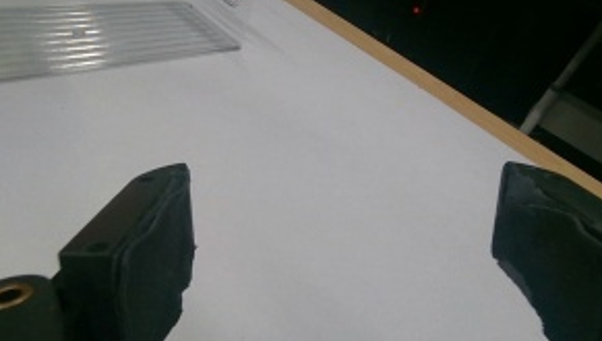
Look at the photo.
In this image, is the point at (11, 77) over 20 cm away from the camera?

Yes.

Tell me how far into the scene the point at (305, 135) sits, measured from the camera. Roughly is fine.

33 cm.

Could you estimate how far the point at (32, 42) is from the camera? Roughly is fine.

32 cm.

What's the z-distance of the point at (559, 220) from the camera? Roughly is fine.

8 cm.

